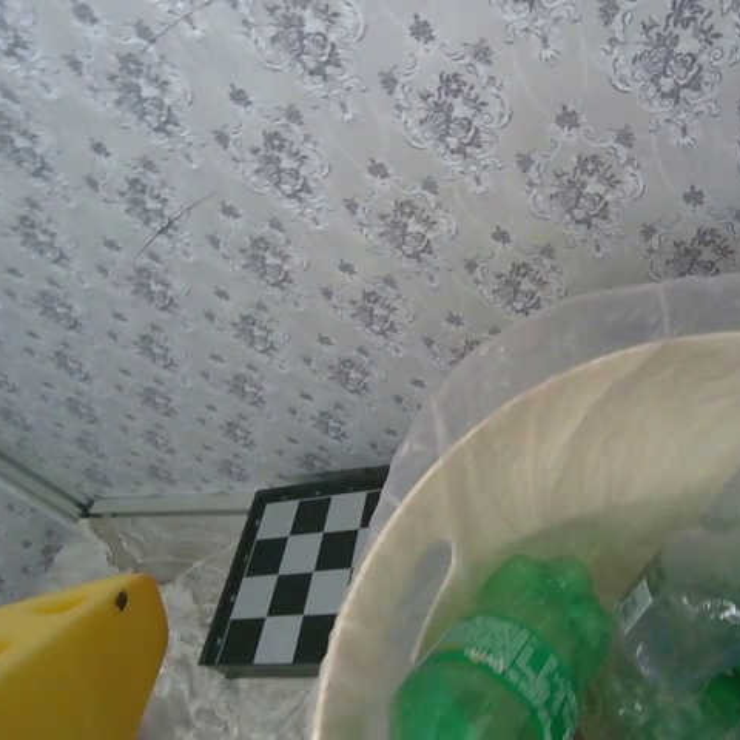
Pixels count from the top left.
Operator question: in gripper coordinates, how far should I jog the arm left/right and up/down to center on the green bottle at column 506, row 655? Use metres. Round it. Right by 0.02 metres, down by 0.11 metres
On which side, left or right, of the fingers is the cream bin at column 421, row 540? Left
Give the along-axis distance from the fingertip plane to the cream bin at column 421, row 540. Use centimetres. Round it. 13 centimetres
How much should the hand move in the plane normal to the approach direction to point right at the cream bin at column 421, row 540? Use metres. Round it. Left by 0.01 metres, down by 0.10 metres
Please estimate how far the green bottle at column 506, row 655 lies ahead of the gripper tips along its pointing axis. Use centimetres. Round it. 8 centimetres
